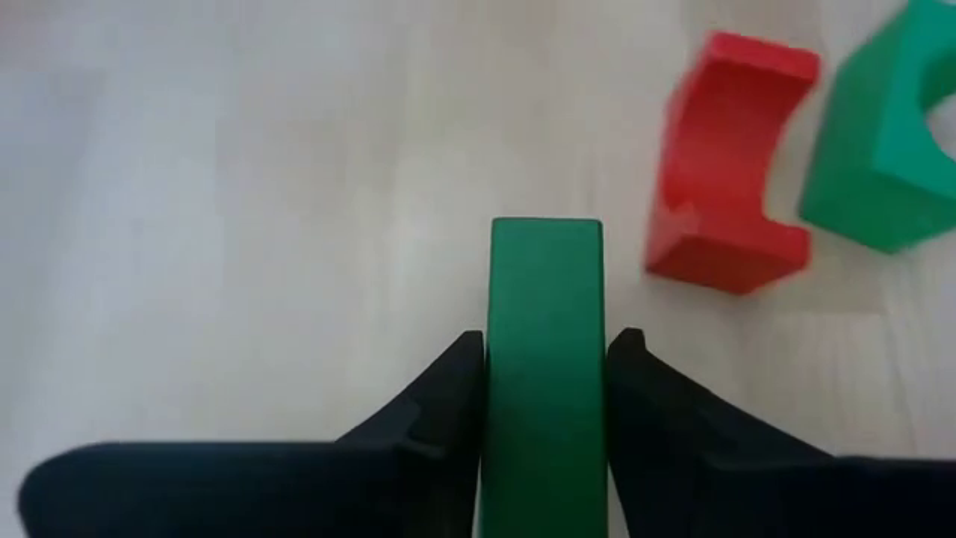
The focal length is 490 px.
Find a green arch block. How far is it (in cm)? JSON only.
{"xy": [889, 142], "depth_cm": 12.0}
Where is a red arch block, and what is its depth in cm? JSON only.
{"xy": [732, 165], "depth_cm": 13.5}
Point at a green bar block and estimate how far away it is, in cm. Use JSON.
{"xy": [545, 284], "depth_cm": 9.6}
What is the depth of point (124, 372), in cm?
12.7
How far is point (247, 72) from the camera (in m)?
0.154
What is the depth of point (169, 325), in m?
0.131
